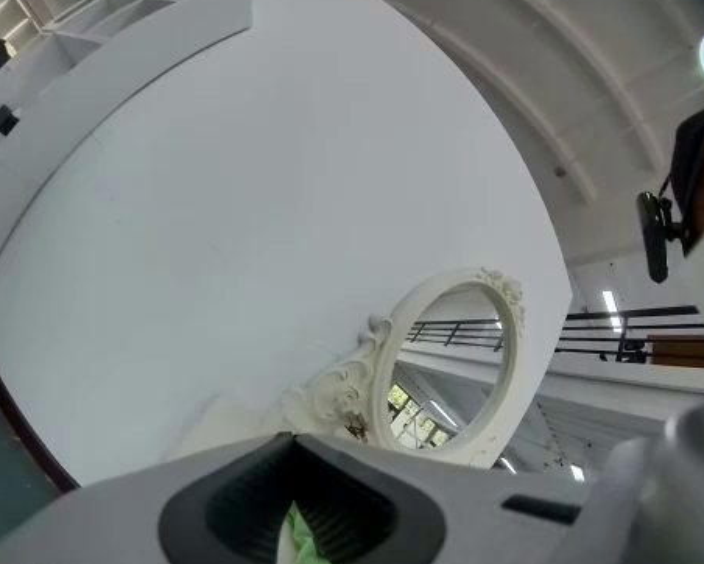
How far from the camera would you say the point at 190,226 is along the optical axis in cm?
53.8

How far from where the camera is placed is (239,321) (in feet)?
1.757

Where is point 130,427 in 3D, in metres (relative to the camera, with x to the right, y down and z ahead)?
(-0.570, 0.372, 0.363)

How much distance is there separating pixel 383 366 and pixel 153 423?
0.636 metres

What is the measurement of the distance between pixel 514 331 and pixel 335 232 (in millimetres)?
703

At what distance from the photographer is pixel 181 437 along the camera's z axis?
41.2 centimetres

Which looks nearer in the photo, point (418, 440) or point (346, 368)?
point (346, 368)

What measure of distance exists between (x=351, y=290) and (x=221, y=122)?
26.82 inches

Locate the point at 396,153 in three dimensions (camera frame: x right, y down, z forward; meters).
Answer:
(0.163, -0.440, 0.796)

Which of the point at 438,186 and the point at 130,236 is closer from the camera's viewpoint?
the point at 130,236

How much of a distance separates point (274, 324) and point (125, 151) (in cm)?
76.3

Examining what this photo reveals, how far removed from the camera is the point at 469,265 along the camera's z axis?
0.806 m

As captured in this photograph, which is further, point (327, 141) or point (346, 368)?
point (327, 141)

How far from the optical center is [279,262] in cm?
59.9

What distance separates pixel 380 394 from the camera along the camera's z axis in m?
0.574

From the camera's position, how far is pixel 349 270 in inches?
25.91

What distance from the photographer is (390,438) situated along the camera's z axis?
56.5 cm

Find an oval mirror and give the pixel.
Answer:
(460, 356)
